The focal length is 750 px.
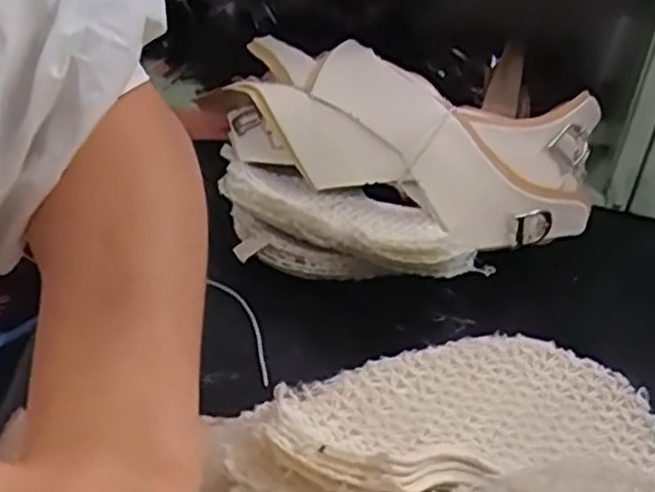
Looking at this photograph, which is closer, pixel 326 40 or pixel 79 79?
pixel 79 79

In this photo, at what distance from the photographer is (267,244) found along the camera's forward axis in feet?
1.757

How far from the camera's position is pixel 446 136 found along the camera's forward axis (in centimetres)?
54.4

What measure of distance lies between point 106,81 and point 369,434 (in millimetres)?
205

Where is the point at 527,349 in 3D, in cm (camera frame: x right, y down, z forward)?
(11.5, 5.9, 42.6)

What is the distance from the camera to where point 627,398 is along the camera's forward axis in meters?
0.395

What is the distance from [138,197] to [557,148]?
33.7cm

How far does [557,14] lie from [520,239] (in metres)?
0.308

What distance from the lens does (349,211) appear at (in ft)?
1.763

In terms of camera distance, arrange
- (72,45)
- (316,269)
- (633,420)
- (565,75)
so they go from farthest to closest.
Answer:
(565,75) > (316,269) > (633,420) > (72,45)

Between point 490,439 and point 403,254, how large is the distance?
148mm

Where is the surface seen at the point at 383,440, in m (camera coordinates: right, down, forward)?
(0.028, 0.096, 0.368)

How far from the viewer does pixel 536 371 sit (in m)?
0.417

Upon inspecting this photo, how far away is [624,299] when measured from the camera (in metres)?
0.707

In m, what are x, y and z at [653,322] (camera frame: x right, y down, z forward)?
(0.299, 0.070, 0.679)

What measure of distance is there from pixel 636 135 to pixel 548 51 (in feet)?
0.594

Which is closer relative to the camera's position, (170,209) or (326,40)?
(170,209)

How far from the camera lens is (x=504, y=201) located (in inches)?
20.92

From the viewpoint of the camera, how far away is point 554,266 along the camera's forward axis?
0.770 meters

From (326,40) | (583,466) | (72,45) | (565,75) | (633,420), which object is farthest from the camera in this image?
(326,40)

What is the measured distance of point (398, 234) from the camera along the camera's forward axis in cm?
50.8

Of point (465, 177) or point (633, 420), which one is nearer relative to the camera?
point (633, 420)

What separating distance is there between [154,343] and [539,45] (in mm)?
615
